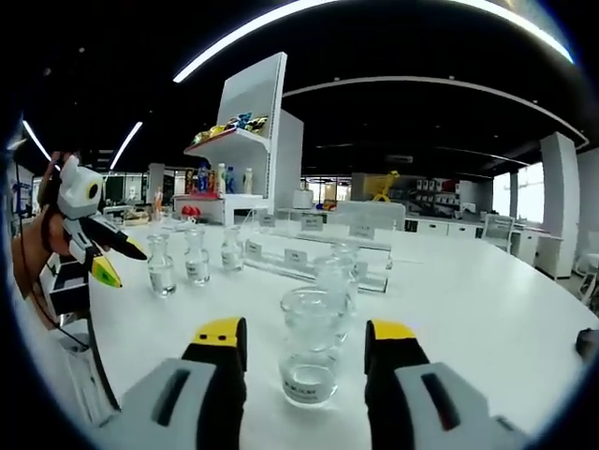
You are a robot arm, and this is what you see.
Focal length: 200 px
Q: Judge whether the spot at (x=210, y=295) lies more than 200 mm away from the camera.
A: Yes
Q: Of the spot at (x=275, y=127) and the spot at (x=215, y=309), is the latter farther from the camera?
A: No
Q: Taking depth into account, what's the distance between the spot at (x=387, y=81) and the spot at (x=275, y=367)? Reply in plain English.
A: As the crow flies, the spot at (x=387, y=81) to the spot at (x=275, y=367) is 3291 mm.
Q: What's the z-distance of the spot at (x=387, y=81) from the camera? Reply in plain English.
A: The range from the camera to the spot at (x=387, y=81) is 2177 mm.
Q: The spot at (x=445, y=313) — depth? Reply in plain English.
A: The distance between the lens and the spot at (x=445, y=313) is 217 mm.
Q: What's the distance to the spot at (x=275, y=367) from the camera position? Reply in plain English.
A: The z-distance from the camera to the spot at (x=275, y=367) is 144 mm.
